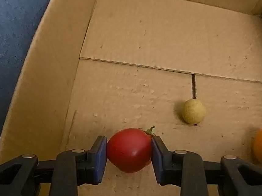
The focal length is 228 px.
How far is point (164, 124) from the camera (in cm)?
23.2
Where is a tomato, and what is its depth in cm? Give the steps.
Pixel: (129, 151)
Edge pixels: (129, 127), (133, 172)
Apparent span = √((133 - 129)² + (172 - 127)²) = 45 px
True span ≈ 2.9 cm
Distance = focal length · true span / apparent span = 228 · 2.9 / 45 = 14.7 cm
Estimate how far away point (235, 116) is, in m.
0.24
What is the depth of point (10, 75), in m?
0.17
